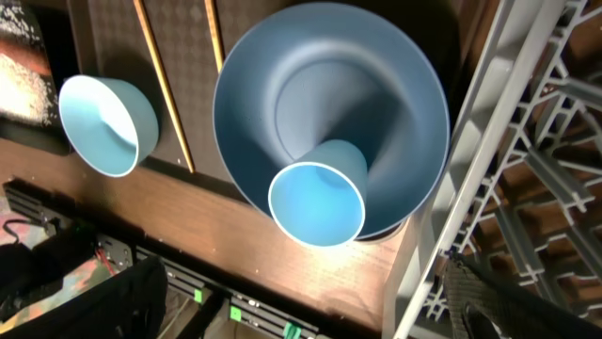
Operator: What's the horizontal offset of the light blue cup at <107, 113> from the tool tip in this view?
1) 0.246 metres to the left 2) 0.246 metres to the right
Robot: 1
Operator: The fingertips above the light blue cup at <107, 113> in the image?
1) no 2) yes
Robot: 1
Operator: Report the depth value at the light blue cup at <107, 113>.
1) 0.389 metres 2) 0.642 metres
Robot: 1
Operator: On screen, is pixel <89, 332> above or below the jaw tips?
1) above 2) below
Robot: 2
